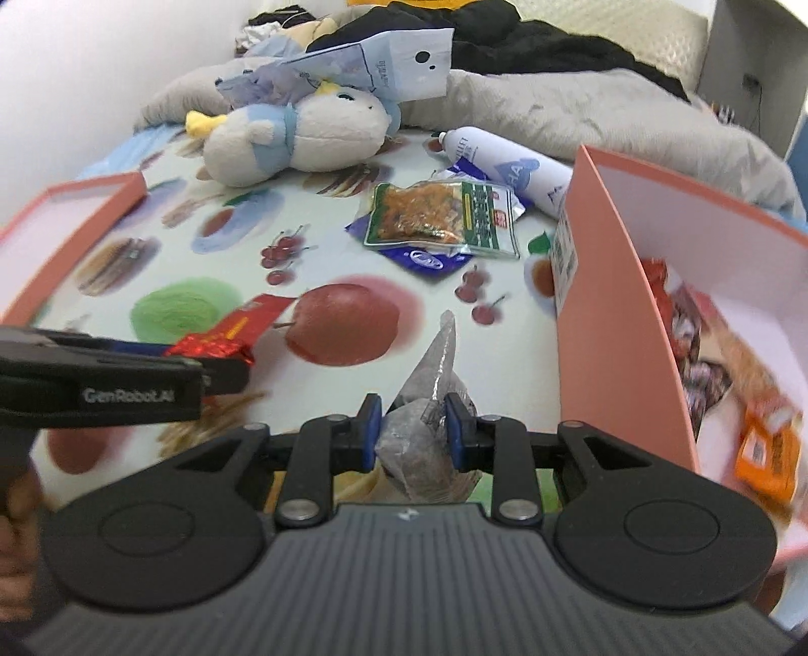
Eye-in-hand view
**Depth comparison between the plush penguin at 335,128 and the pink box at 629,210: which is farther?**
the plush penguin

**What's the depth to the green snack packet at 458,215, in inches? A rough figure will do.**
14 in

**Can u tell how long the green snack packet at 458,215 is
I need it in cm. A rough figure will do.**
14 cm

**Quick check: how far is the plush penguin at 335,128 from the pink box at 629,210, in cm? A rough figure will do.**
31 cm

